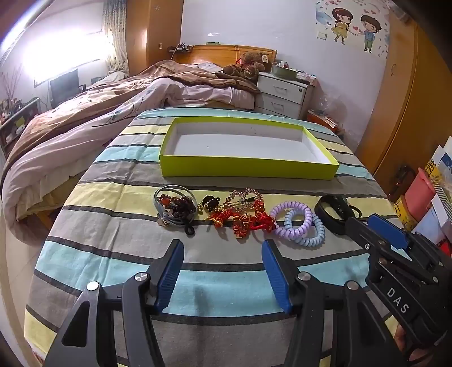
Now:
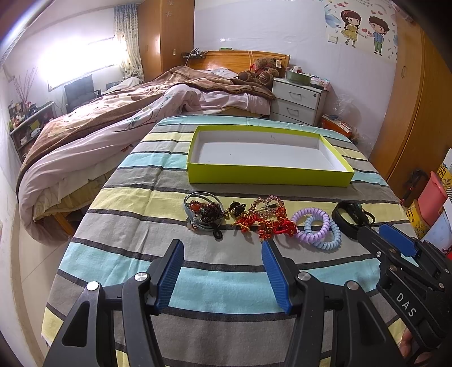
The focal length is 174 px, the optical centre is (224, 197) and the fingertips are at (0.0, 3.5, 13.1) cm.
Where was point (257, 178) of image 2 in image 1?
[234, 170]
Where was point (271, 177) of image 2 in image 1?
[249, 168]
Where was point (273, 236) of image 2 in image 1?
[249, 232]
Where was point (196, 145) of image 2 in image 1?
[173, 137]
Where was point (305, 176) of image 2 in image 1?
[287, 168]
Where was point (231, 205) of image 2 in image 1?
[204, 199]
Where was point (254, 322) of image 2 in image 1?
[229, 326]
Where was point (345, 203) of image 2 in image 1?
[329, 197]
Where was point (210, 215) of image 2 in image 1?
[181, 210]
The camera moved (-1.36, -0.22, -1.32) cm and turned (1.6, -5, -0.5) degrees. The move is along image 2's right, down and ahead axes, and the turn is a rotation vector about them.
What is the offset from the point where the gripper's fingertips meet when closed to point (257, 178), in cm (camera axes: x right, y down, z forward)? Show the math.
Match in image 1: (234, 170)
Lens distortion: small
Without the rotation = (234, 170) rotated by (-1.6, 5, 0.5) degrees = (249, 175)
Parallax in x = 249 − 257 = -8 px, too small to triangulate
Depth by eye ≈ 24.3 cm
Right of the camera ≈ 4.8 cm
Down from the camera ≈ -2.7 cm
From the fingertips = (right, down, depth) − fingertips = (4.8, -2.7, 24.3) − (0.0, 3.5, 13.1) = (4.8, -6.2, 11.2) cm
Between the fingers? no
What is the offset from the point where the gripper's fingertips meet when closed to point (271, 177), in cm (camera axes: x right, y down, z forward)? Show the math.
Match in image 1: (249, 168)
Lens distortion: small
Without the rotation = (249, 168) rotated by (-1.6, 5, 0.5) degrees = (265, 173)
Parallax in x = 265 − 271 = -6 px, too small to triangulate
Depth by eye ≈ 24.1 cm
Right of the camera ≈ 6.8 cm
Down from the camera ≈ -2.9 cm
From the fingertips = (right, down, depth) − fingertips = (6.8, -2.9, 24.1) − (0.0, 3.5, 13.1) = (6.8, -6.4, 11.0) cm
Between the fingers? no
